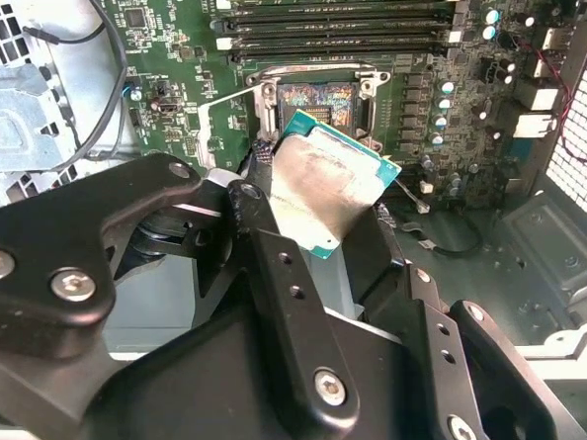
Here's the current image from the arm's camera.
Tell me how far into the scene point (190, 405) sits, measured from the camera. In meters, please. About 0.056 metres.
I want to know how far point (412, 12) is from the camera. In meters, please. I'd say 0.253 metres.
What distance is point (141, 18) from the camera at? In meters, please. That's 0.258 metres.
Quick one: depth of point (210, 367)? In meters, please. Roughly 0.063 metres.
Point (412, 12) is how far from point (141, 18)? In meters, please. Roughly 0.179 metres.
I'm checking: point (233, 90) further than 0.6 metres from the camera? no
